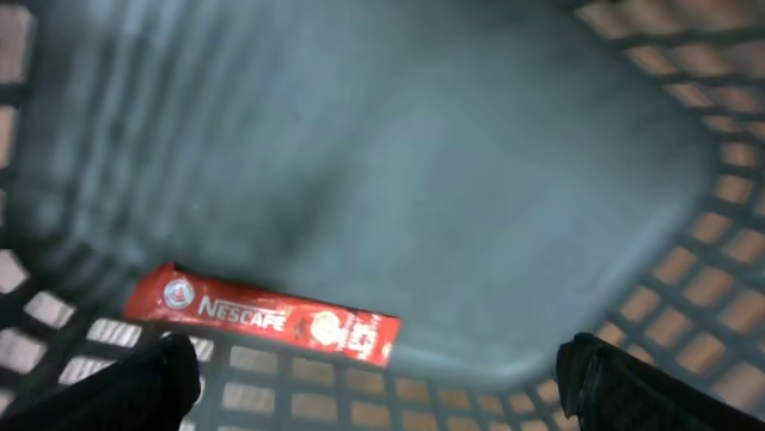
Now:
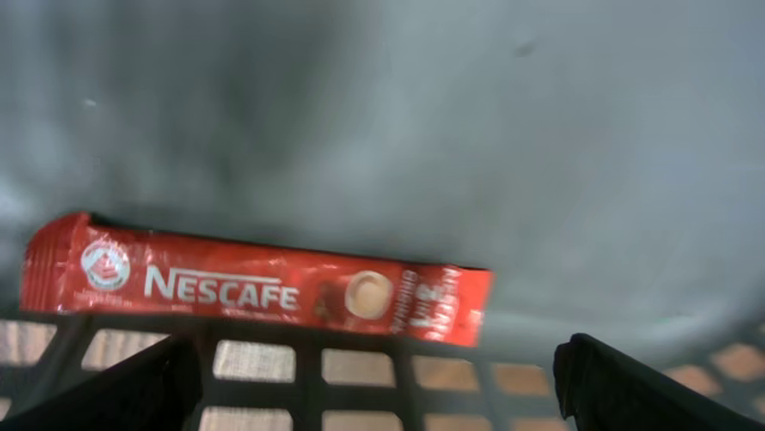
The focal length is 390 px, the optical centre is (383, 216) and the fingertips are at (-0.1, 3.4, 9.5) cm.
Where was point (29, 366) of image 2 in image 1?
[128, 348]
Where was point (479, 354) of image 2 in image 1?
[388, 372]
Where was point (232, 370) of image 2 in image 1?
[240, 364]
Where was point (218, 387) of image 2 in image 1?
[231, 372]
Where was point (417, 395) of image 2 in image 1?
[347, 393]
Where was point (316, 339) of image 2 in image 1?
[290, 351]
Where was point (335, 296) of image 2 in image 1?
[305, 325]
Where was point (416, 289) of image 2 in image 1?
[354, 325]
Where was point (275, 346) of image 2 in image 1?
[266, 353]
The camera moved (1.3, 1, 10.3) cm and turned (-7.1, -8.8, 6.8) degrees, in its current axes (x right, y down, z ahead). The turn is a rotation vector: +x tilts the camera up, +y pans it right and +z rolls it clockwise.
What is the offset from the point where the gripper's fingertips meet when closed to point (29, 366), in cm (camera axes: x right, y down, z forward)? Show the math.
Match in image 1: (128, 348)
Lens distortion: small
With the camera's turn undone = (128, 348) rotated by (7.1, 8.8, -6.8) degrees = (226, 311)
Disparity in x = 226 − 29 = 197 px
Pixels from centre = 226 − 383 = -157 px
Depth = (focal length × move right − pixels from centre × move ahead) / disparity = (390 × 1.3 − (-157) × 10.3) / 197 = (507 − (-1617.1)) / 197 = 2124.1 / 197 = 10.8 cm
Right of the camera = (x − centre x) × depth / focal length = (29 − 383) × 10.8 / 390 = -9.8 cm
Down from the camera = (y − centre y) × depth / focal length = (366 − 216) × 10.8 / 390 = 4.2 cm
Offset = (right, down, depth) − fingertips = (-9.8, 4.2, 10.8) − (-0.1, 3.4, 9.5) = (-9.7, 0.8, 1.3) cm
Between the fingers? no
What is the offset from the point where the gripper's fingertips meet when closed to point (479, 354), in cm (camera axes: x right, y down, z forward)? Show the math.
Match in image 1: (388, 372)
Lens distortion: small
With the camera's turn undone = (388, 372) rotated by (7.1, 8.8, -6.8) degrees = (462, 315)
Disparity in y = 315 − 354 = -39 px
Pixels from centre = 315 − 216 = 99 px
Depth = (focal length × move down − pixels from centre × move ahead) / disparity = (390 × 1 − 99 × 10.3) / (-39) = (390 − 1019.7) / (-39) = -629.7 / (-39) = 16.1 cm
Right of the camera = (x − centre x) × depth / focal length = (479 − 383) × 16.1 / 390 = 4.0 cm
Down from the camera = (y − centre y) × depth / focal length = (354 − 216) × 16.1 / 390 = 5.7 cm
Offset = (right, down, depth) − fingertips = (4.0, 5.7, 16.1) − (-0.1, 3.4, 9.5) = (4.1, 2.3, 6.6) cm
Between the fingers? no
